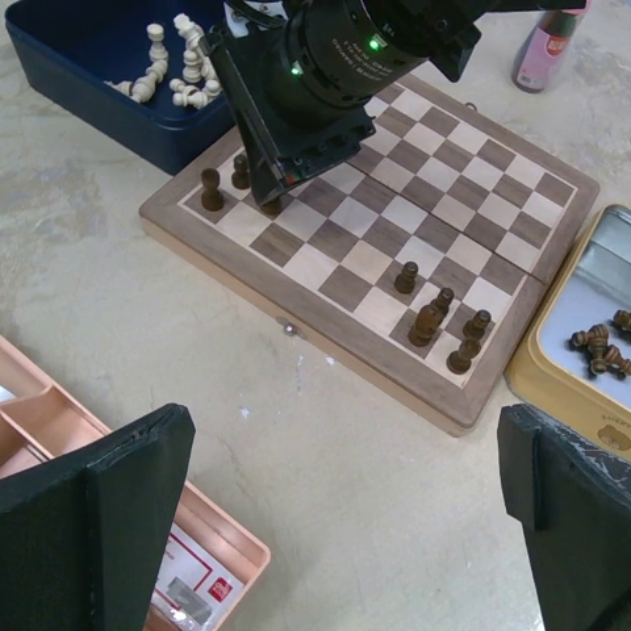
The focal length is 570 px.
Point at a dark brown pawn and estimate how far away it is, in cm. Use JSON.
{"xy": [212, 196], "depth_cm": 41.4}
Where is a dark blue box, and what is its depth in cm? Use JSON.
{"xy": [80, 42], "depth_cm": 50.6}
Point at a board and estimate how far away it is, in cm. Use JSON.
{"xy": [452, 197], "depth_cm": 48.0}
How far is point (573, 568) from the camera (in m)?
0.10
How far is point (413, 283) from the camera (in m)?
0.42
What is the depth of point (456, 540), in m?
0.37
